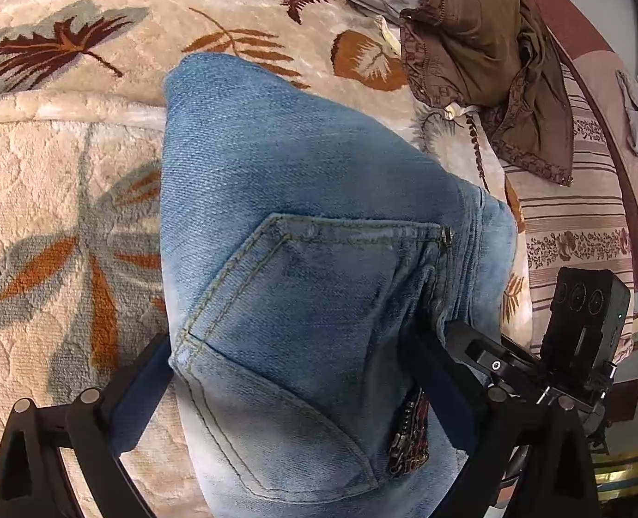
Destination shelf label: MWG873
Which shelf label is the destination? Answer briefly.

Shelf MWG873

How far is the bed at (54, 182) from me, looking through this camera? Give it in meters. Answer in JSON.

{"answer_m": 0.084}

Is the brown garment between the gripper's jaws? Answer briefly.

No, it's off to the side.

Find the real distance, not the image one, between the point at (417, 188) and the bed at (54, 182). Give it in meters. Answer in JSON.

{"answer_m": 0.167}

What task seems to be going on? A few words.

Folding or handling clothes

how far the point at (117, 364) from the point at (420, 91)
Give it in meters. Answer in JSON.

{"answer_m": 0.425}

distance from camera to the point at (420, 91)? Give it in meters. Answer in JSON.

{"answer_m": 0.324}

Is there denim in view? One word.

Yes

